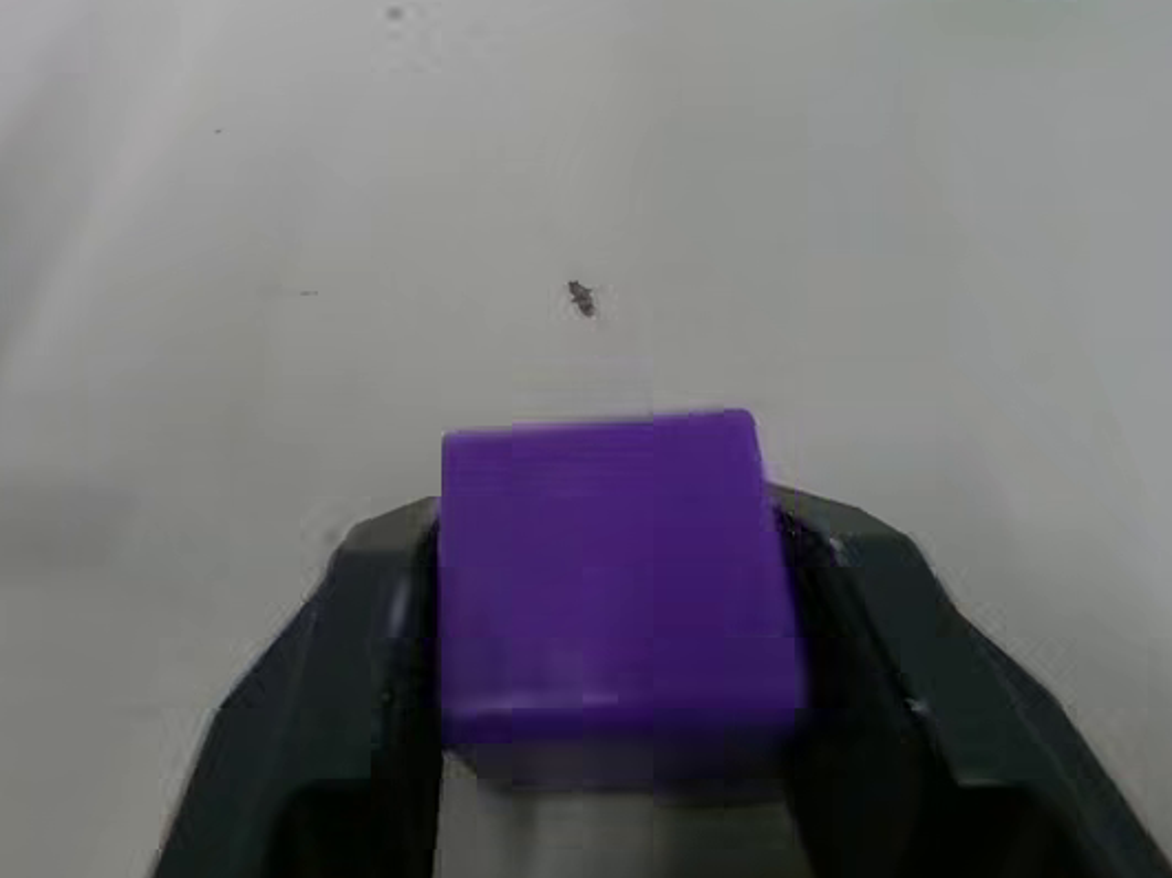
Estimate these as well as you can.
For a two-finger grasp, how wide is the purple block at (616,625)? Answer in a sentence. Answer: The width of the purple block at (616,625) is 0.029 metres.
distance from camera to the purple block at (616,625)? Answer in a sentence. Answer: Relative to the camera, the purple block at (616,625) sits at a depth of 0.072 metres.
